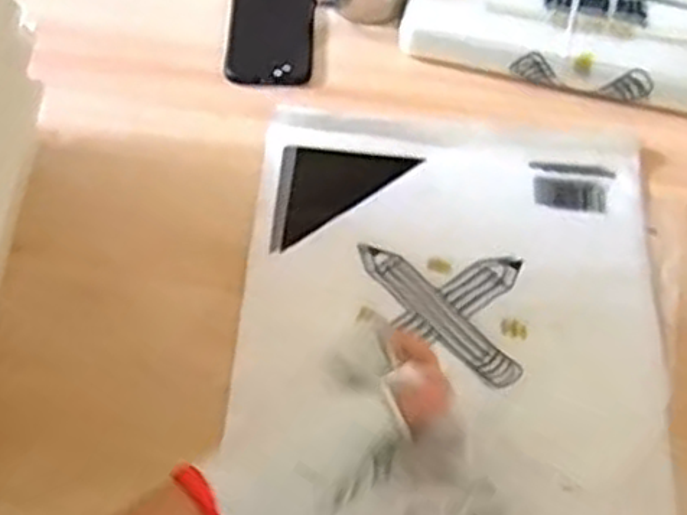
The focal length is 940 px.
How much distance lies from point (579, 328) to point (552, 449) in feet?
0.333

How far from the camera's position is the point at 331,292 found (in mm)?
691

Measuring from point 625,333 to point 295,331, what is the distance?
22.7 centimetres

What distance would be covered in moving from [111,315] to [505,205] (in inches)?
12.28

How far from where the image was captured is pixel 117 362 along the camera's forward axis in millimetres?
644

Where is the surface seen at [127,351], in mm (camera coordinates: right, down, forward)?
(-152, 65, 648)

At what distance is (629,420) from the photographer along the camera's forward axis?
62.4 cm

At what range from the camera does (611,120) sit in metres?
0.783

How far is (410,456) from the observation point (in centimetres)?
45.9

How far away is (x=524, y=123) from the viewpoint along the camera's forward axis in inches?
30.89

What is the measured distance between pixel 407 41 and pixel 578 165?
7.11 inches

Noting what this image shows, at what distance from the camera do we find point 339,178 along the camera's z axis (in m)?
0.748

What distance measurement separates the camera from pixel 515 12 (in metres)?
0.814

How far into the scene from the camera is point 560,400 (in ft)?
2.099

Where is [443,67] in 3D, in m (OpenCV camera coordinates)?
(0.084, -0.164, 0.816)

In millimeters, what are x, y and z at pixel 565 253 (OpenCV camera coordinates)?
(162, -4, 716)

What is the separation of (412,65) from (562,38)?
12.5 cm
